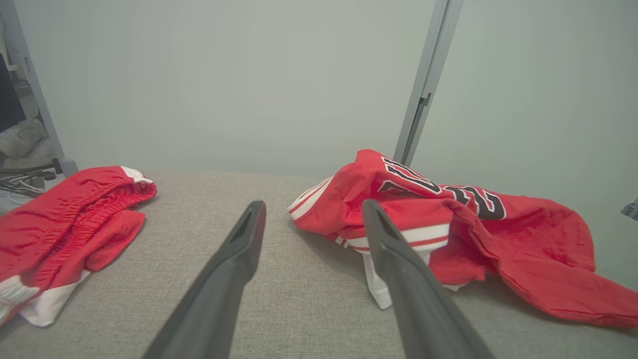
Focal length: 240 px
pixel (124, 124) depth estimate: 61.2 centimetres.
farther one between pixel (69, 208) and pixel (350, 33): Pixel (350, 33).
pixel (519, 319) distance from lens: 21.1 centimetres.
